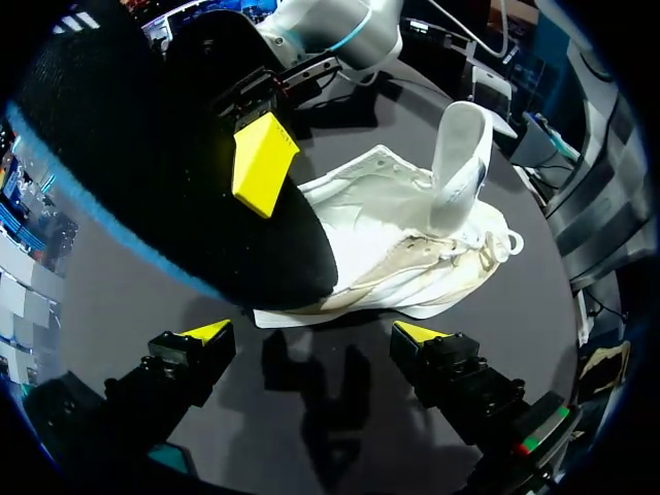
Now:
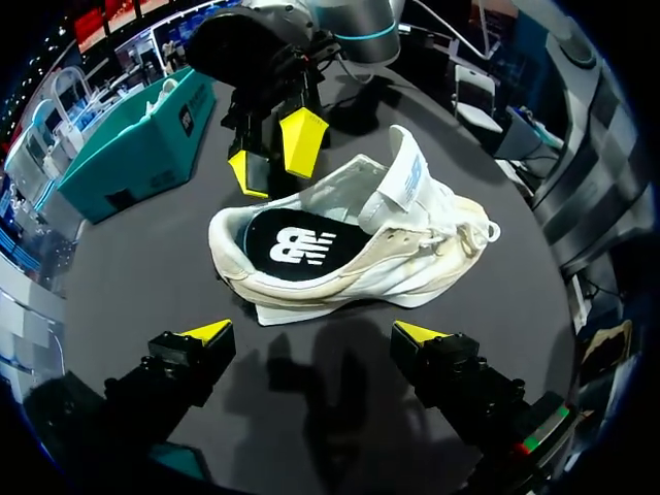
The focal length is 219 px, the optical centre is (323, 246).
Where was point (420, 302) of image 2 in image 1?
[431, 314]
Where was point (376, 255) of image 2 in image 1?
[393, 266]
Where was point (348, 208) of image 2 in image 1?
[361, 207]
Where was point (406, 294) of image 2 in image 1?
[419, 306]
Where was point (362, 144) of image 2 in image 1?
[379, 139]
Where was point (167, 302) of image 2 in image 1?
[165, 295]
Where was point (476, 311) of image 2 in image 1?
[487, 326]
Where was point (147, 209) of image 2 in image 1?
hidden
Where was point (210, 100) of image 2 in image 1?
hidden
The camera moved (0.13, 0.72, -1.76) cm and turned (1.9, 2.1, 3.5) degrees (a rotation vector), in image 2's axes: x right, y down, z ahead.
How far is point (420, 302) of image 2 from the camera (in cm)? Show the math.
In image 1: (431, 314)
Lens distortion: too large to triangulate
Estimated depth ≈ 20.3 cm
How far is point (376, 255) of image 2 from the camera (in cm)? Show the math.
In image 1: (393, 266)
Lens distortion: small
With the camera's turn undone = (393, 266) rotated by (-1.9, -2.1, -3.5) degrees = (386, 269)
Shift in y = 269 - 255 = 14 px
Pixels from centre = 269 - 246 = 23 px
Depth = (focal length × move down - pixels from centre × move ahead) / shift = (219 × 0.72 - 23 × (-1.76)) / 14 = (157.68 - (-40.48)) / 14 = 198.16 / 14 = 14.2 cm
